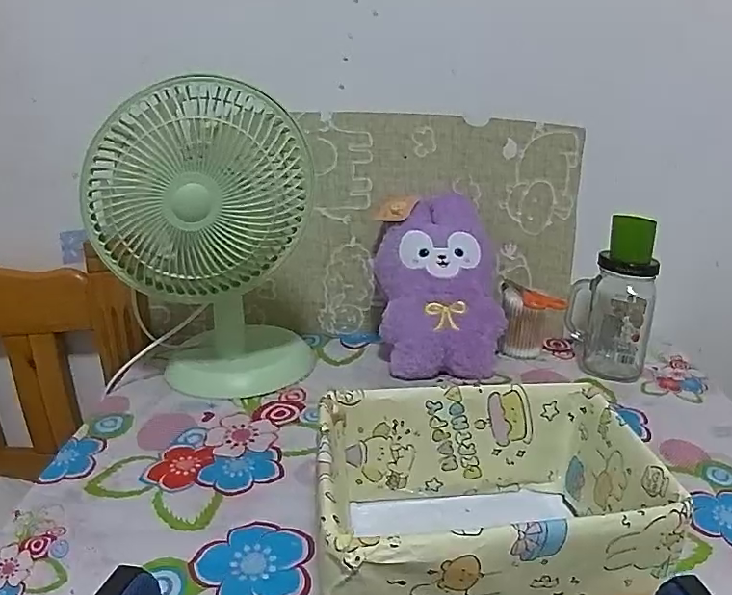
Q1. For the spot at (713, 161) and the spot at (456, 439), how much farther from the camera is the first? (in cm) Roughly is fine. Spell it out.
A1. thirty centimetres

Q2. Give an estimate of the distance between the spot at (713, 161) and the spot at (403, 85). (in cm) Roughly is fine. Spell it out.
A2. forty-three centimetres

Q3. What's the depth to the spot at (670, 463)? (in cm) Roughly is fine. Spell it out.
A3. forty-seven centimetres

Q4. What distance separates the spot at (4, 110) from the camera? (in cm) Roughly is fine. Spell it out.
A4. sixty-eight centimetres

